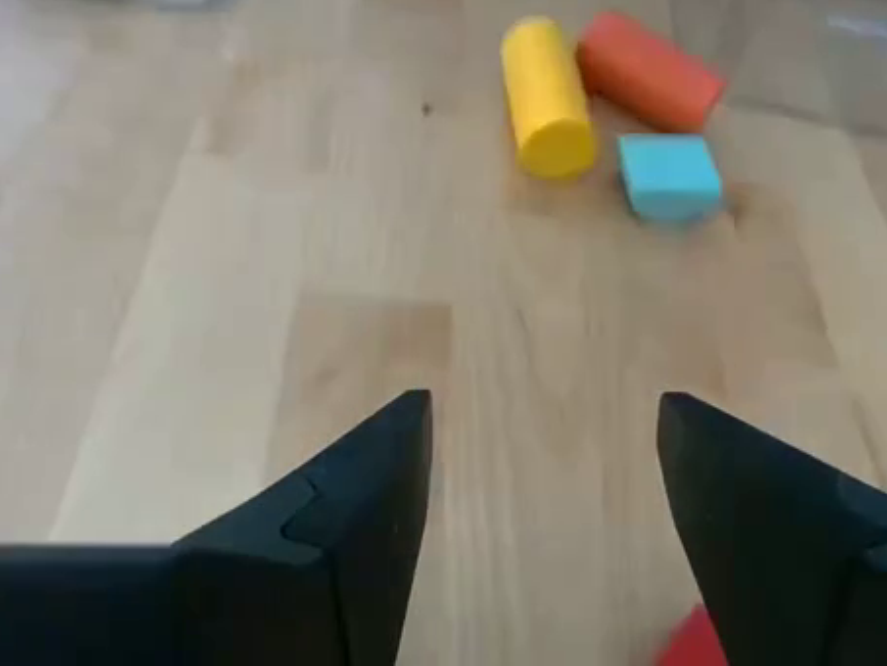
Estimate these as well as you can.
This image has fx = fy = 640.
Input: I'm curious, is the orange block at (637, 69) wider than 57 millimetres? Return JSON.
Output: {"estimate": false}
Input: Up or down in the image: which way must the orange block at (637, 69) move to reach the light-blue block at (672, 179)? Return JSON.
Output: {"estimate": "down"}
Input: Is it left or right that the light-blue block at (672, 179) needs to move in order to be horizontally centred in the image? Return JSON.
Output: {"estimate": "left"}
Input: The gripper's maximum opening is 13 millimetres. Is the yellow cylinder too wide to go between the fingers? Return JSON.
Output: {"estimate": true}
Input: Which lateral direction should the orange block at (637, 69) be displaced in so that it is horizontally centred in the frame, the camera remaining stationary? Return JSON.
Output: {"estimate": "left"}
Input: What displacement of the orange block at (637, 69), in camera-frame left/right, up/down and forward/back, would make it coincide with the yellow cylinder at (555, 140)? Report lengths in millimeters. A rough figure will do. Positive means left and down and forward. Return JSON.
Output: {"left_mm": 37, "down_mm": 37, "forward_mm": -29}
